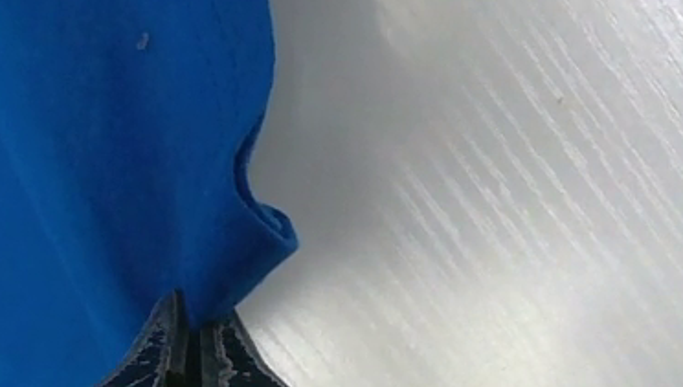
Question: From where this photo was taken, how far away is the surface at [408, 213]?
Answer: 18.0 centimetres

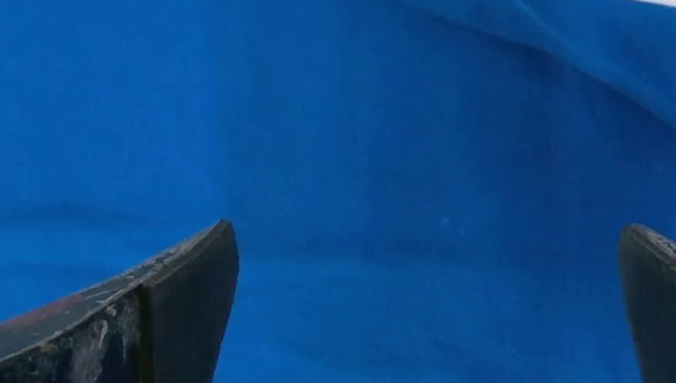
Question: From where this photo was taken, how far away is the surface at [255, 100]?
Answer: 22.9 centimetres

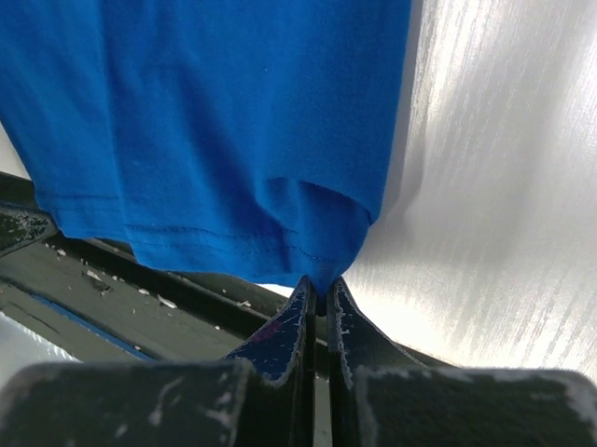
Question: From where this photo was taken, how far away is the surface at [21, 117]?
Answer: 21.2 centimetres

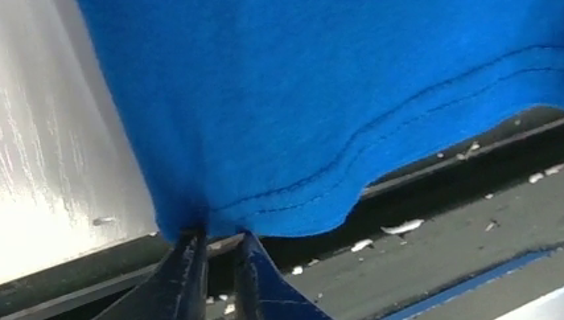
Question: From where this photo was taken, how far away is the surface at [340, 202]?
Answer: 15.5 centimetres

